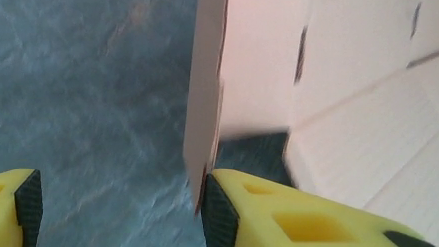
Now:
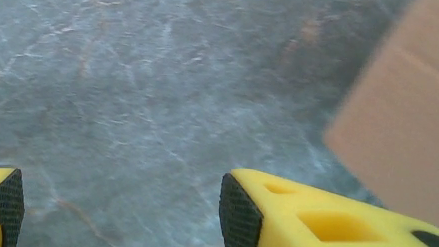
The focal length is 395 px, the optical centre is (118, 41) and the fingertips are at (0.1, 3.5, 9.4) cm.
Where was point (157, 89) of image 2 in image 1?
out of view
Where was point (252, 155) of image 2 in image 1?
[67, 156]
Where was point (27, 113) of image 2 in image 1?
out of view
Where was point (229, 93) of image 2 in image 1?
[44, 93]
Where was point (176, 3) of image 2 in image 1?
out of view
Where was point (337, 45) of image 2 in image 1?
[170, 24]
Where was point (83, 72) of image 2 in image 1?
out of view
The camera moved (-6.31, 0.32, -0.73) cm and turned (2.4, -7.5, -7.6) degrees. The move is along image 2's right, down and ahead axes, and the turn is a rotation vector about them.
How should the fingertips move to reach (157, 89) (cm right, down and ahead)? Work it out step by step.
In image 1: out of view, so can't triangulate
Depth by eye ≈ 17.1 cm
Right of the camera = (x − centre x) × depth ÷ focal length = (157 − 118) × 17.1 ÷ 395 = 1.7 cm
Down from the camera = (y − centre y) × depth ÷ focal length = (89 − 41) × 17.1 ÷ 395 = 2.1 cm
From the fingertips = (right, down, depth) − fingertips = (1.7, 2.1, 17.1) − (0.1, 3.5, 9.4) = (1.6, -1.4, 7.7) cm
Would closing now pinch that exact spot? no
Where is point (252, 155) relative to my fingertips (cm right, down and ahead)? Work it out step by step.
In image 1: (67, 156)
Lens distortion: small
Corrected for the turn = (67, 156) rotated by (-2.4, 7.5, 7.6) degrees = (103, 168)
Disparity in x = 103 − 252 = -149 px
Pixels from centre = 103 − 118 = -15 px
Depth = (focal length × move right − pixels from centre × move ahead) ÷ disparity = (395 × (-6.31) − (-15) × (-0.73)) ÷ (-149) = (-2492.45 − 10.95) ÷ (-149) = -2503.4 ÷ (-149) = 16.8 cm
Right of the camera = (x − centre x) × depth ÷ focal length = (252 − 118) × 16.8 ÷ 395 = 5.7 cm
Down from the camera = (y − centre y) × depth ÷ focal length = (155 − 41) × 16.8 ÷ 395 = 4.8 cm
From the fingertips = (right, down, depth) − fingertips = (5.7, 4.8, 16.8) − (0.1, 3.5, 9.4) = (5.6, 1.3, 7.4) cm
Would closing now pinch that exact spot? no
